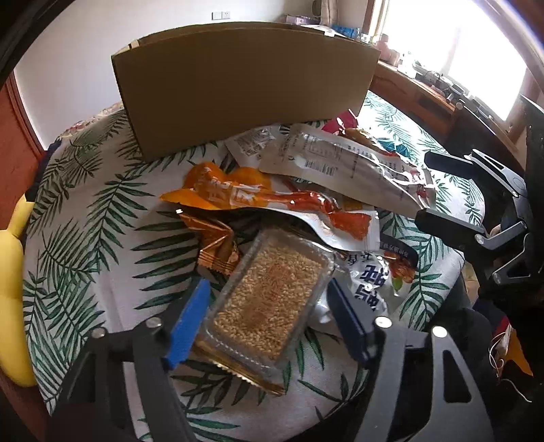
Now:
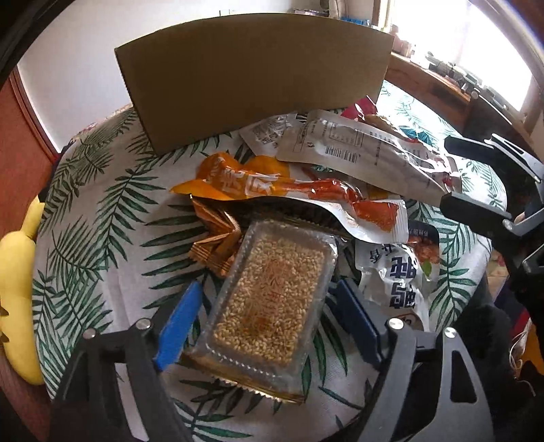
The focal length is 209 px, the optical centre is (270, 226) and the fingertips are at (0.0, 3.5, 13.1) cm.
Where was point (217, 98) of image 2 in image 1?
[206, 109]
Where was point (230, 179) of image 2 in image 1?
[216, 189]
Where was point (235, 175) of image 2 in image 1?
[220, 185]
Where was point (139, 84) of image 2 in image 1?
[133, 90]
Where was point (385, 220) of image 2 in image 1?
[358, 229]
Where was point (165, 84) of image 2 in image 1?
[157, 93]
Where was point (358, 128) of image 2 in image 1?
[337, 142]
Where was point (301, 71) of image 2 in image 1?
[288, 84]
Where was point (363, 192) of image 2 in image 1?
[339, 204]
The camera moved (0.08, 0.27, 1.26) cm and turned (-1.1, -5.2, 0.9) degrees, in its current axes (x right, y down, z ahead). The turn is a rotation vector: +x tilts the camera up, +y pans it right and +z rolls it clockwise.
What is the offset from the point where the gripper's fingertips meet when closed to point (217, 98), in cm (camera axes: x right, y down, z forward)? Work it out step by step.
Match in image 1: (206, 109)
Lens distortion: too large to triangulate
Depth ≈ 15.8 cm
Right of the camera ≈ -4.8 cm
Down from the camera ≈ -11.5 cm
Offset = (right, down, depth) − fingertips = (-4.8, -11.5, 15.8) − (0.0, 3.5, 13.1) = (-4.8, -15.0, 2.7) cm
Between the fingers? no
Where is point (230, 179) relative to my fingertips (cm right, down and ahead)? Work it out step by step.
Match in image 1: (216, 189)
Lens distortion: small
Without the rotation = (216, 189) rotated by (1.1, 5.2, -0.9) degrees = (235, 186)
Disparity in y = 186 − 179 = 7 px, too small to triangulate
Depth ≈ 13.6 cm
Right of the camera = (x − centre x) × depth ÷ focal length = (230 − 270) × 13.6 ÷ 209 = -2.6 cm
Down from the camera = (y − centre y) × depth ÷ focal length = (179 − 226) × 13.6 ÷ 209 = -3.1 cm
Offset = (right, down, depth) − fingertips = (-2.6, -3.1, 13.6) − (0.0, 3.5, 13.1) = (-2.6, -6.6, 0.5) cm
Between the fingers? no
